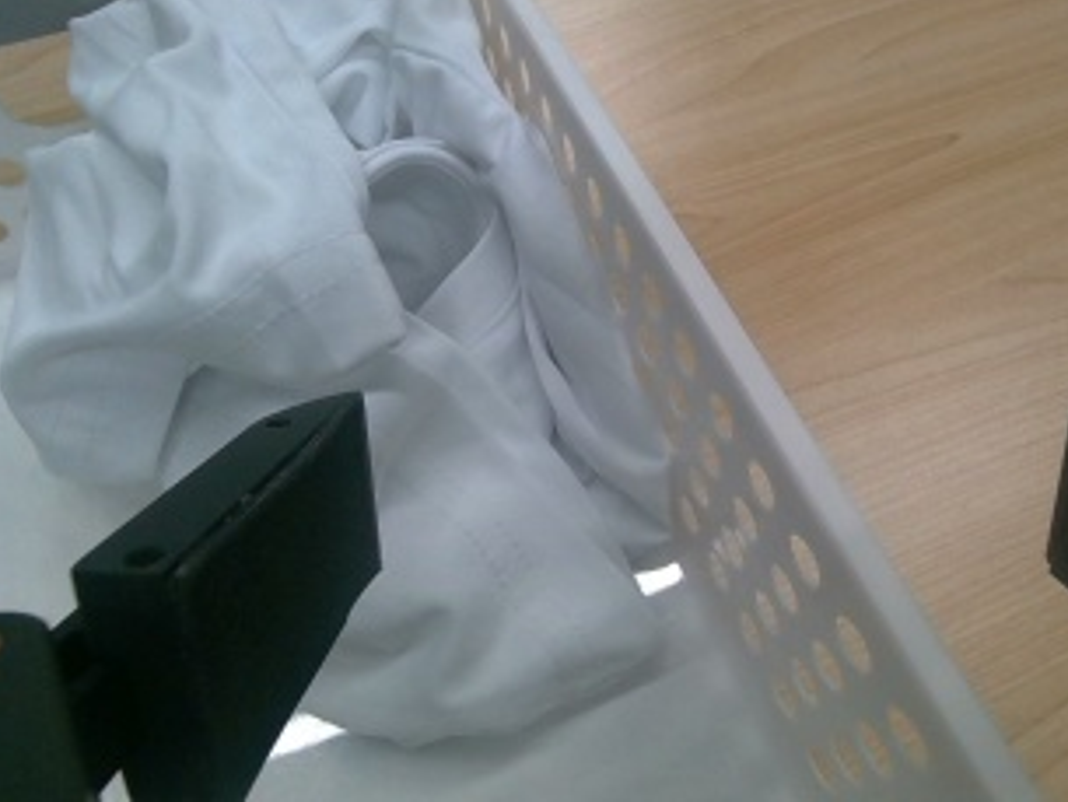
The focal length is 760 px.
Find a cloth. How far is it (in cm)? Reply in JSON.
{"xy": [257, 246], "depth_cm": 13.3}
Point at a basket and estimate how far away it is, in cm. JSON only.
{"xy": [726, 488], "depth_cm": 14.1}
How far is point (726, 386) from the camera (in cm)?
12.5
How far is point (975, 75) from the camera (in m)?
0.273
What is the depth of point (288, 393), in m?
0.142
